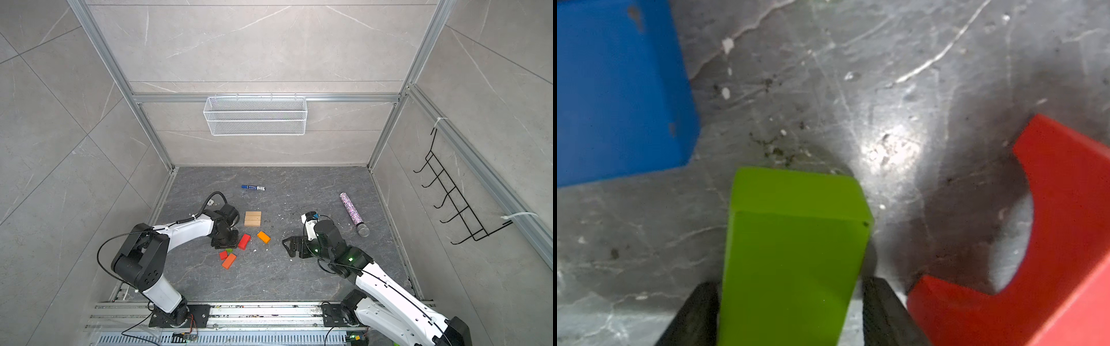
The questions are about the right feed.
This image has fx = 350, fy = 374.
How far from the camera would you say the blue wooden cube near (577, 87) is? 5.0 cm
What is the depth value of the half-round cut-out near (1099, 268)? 7.0 cm
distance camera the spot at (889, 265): 10.4 cm
